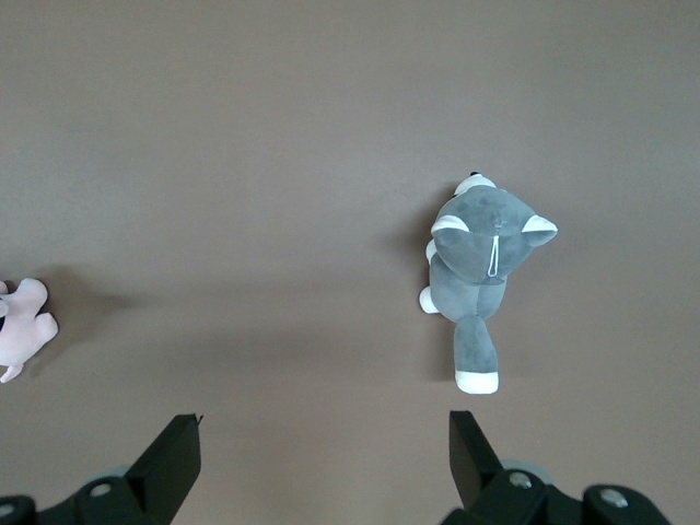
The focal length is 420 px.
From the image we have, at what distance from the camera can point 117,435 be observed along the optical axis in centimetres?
64.5

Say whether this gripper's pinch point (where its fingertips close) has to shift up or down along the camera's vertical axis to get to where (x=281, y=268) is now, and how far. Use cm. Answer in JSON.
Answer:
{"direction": "up", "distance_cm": 5.4}

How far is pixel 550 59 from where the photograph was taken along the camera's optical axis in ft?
1.930

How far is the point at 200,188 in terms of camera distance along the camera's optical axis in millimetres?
607

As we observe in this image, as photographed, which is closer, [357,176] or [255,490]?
[357,176]

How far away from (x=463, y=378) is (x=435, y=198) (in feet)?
0.827

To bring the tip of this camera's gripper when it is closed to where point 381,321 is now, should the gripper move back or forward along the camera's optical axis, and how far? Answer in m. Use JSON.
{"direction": "forward", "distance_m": 0.462}

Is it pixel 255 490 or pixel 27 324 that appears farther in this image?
pixel 255 490

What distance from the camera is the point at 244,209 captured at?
61.0 centimetres

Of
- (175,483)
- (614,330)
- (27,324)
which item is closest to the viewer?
(175,483)

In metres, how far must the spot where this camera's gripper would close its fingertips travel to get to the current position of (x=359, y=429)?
0.516

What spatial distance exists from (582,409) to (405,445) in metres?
0.275

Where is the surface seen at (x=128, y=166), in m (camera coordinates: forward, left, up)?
(0.604, 0.322, 0.140)

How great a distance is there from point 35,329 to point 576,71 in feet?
2.776

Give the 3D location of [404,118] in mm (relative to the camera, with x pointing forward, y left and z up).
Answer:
(597, -73, 206)

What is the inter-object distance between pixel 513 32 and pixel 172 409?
74.1cm

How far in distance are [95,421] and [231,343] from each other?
246 millimetres

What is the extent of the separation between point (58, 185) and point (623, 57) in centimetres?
82.6

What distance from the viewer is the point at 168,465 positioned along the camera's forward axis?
0.411 feet

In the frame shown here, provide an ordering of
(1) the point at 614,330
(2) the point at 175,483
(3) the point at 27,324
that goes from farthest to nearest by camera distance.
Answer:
(1) the point at 614,330 > (3) the point at 27,324 > (2) the point at 175,483

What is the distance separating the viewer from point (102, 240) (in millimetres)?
615

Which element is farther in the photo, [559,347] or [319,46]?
[559,347]

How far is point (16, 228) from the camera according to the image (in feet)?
2.012

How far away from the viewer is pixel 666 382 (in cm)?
63.3

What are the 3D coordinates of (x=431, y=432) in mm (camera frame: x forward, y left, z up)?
(643, -120, -257)

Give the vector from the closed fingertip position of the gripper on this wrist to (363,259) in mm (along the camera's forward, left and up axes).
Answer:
(453, -27, 66)

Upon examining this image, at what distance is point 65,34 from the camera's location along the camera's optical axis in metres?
0.587
